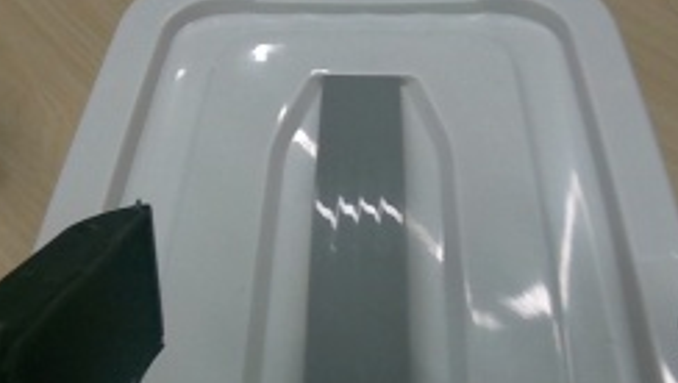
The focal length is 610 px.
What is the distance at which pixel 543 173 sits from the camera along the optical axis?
31.1cm

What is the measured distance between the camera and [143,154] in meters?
0.327

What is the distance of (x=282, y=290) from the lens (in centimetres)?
28.8

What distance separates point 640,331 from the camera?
0.254 meters

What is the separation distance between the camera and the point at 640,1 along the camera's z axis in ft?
1.269

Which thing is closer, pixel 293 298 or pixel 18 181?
pixel 293 298

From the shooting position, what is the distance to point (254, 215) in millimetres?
309

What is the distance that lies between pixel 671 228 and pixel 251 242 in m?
0.199

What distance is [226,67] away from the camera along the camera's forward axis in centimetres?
35.9

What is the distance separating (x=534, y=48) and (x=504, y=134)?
6.6 cm

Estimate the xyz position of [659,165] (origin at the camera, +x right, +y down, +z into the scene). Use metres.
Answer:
(0.159, -0.013, 0.291)

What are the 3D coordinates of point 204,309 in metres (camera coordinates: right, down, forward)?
(-0.062, 0.055, 0.284)

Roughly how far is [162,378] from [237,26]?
21.4 cm

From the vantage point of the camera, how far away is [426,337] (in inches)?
10.77

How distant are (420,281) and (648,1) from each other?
255 millimetres

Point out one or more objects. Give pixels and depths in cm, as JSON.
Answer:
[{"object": "grey handle strip", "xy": [368, 317], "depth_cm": 27.2}]

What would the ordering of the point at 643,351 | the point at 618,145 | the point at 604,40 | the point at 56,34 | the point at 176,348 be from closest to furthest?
the point at 643,351, the point at 176,348, the point at 618,145, the point at 604,40, the point at 56,34

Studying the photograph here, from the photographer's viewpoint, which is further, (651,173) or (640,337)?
(651,173)
